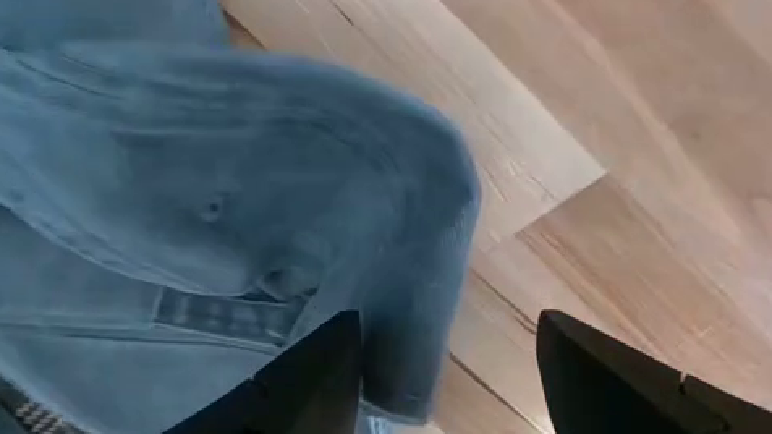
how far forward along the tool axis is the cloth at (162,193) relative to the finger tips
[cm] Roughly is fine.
4 cm
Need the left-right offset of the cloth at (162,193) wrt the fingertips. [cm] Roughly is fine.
8 cm to the left
